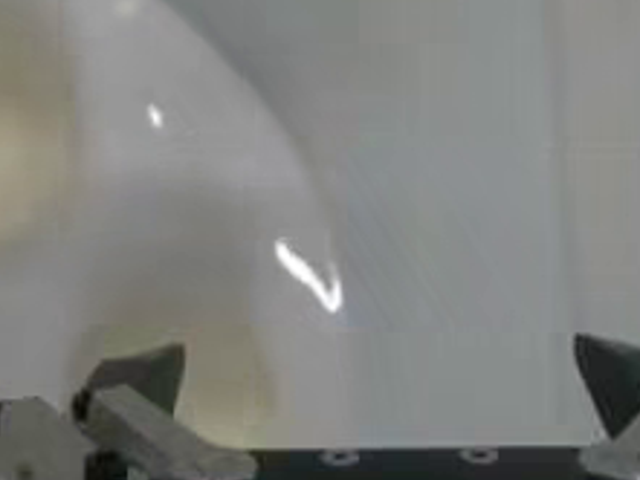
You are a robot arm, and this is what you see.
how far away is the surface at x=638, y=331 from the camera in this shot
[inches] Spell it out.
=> twenty-one inches
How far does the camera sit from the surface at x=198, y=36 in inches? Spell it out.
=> fourteen inches
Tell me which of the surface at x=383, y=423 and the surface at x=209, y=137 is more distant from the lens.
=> the surface at x=383, y=423
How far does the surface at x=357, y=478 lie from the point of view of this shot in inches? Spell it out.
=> six inches
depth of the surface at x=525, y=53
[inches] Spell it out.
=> twenty-two inches
